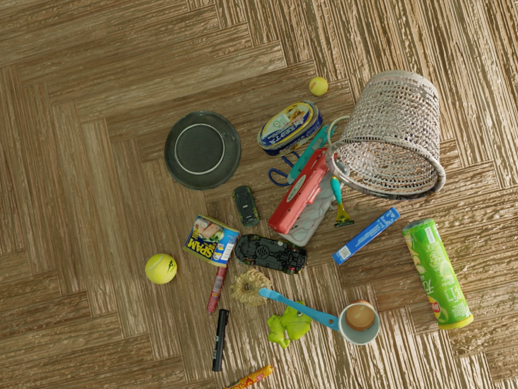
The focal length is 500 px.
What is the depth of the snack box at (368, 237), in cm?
101.3
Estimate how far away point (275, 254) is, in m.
1.034
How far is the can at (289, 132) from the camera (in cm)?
105.7
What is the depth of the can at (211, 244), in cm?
105.6
